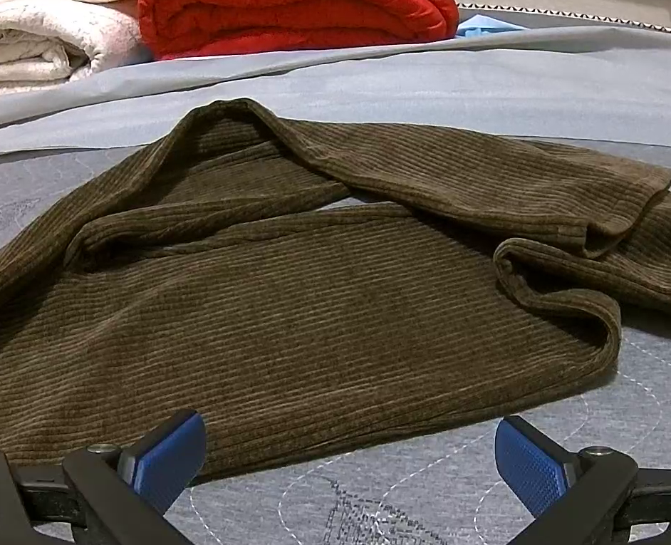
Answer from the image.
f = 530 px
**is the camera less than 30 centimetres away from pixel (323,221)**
Nope

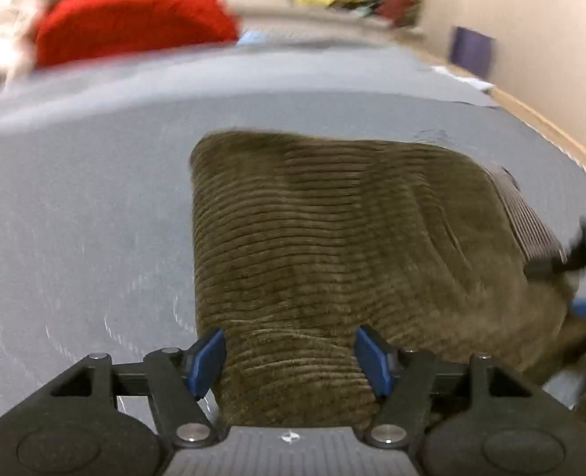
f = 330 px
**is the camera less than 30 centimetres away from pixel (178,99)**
Nope

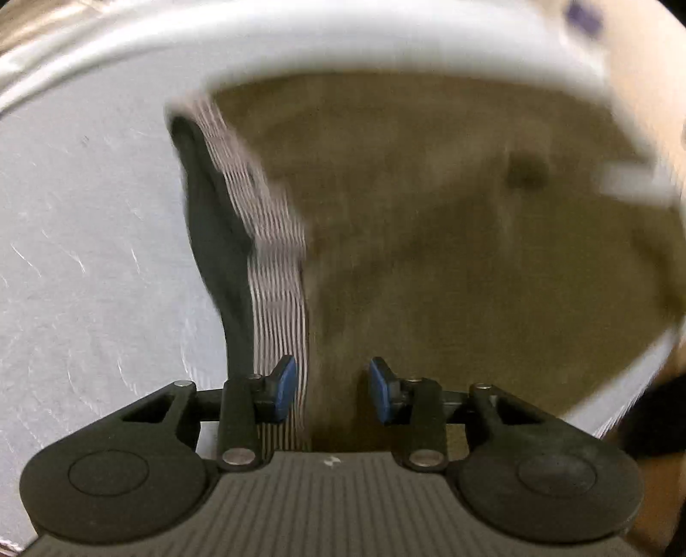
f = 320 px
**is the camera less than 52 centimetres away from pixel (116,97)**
Yep

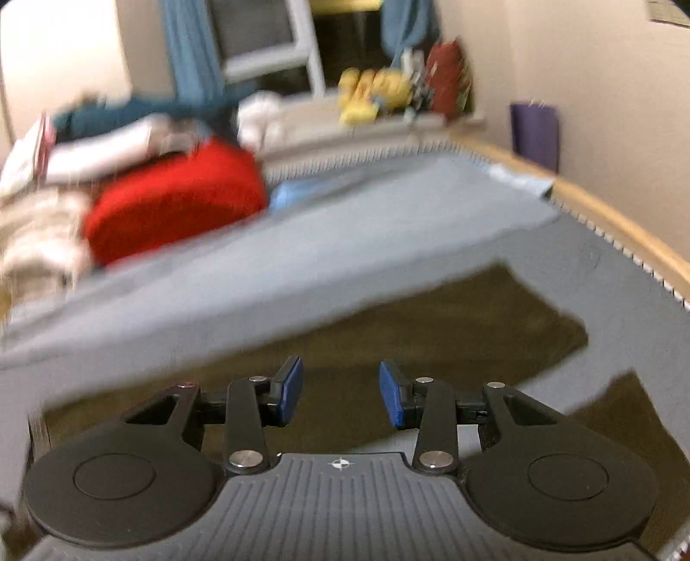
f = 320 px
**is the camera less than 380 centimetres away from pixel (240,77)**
Yep

